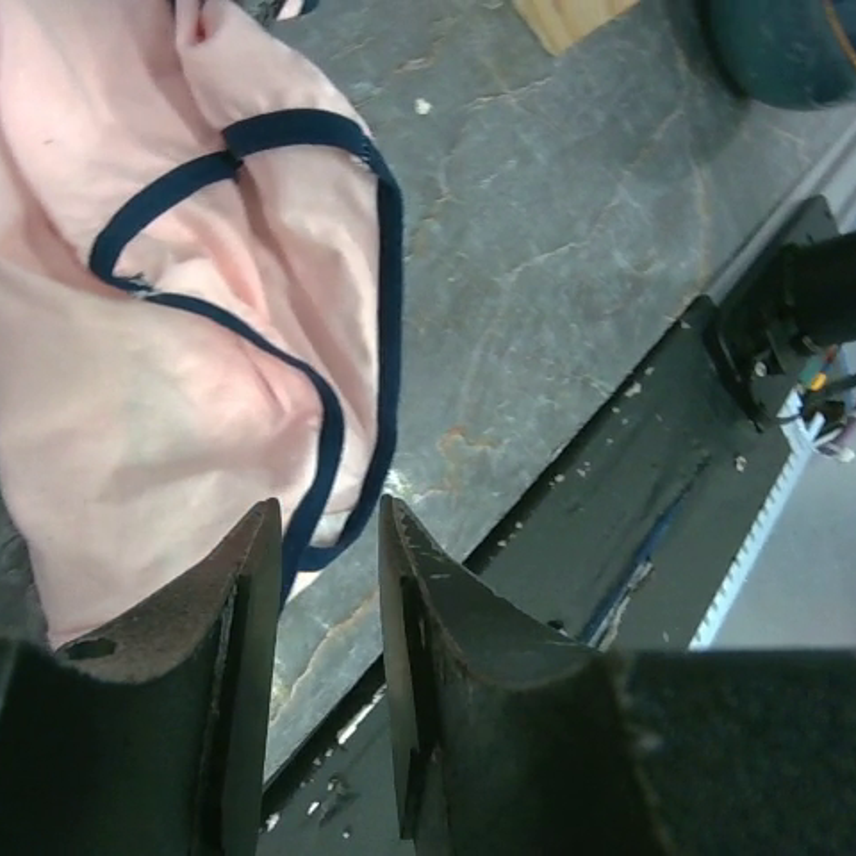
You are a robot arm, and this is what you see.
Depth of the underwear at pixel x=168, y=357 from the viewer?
Around 19.3 centimeters
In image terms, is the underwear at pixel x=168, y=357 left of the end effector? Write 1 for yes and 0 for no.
1
